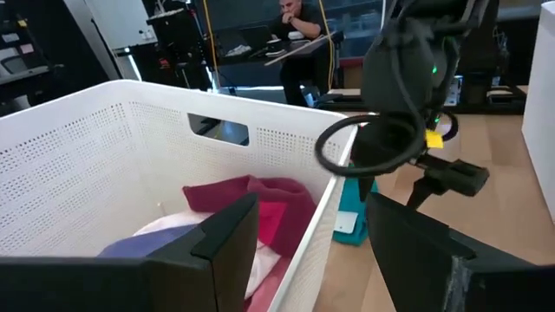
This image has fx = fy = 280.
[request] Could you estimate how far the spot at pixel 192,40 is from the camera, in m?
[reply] ~2.68 m
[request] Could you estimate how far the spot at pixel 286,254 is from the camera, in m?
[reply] ~0.27 m
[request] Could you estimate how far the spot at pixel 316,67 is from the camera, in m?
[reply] ~2.42 m
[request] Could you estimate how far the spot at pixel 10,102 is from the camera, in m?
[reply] ~2.71 m
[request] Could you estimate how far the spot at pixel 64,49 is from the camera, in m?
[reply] ~3.09 m
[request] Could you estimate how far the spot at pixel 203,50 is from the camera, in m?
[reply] ~2.73 m
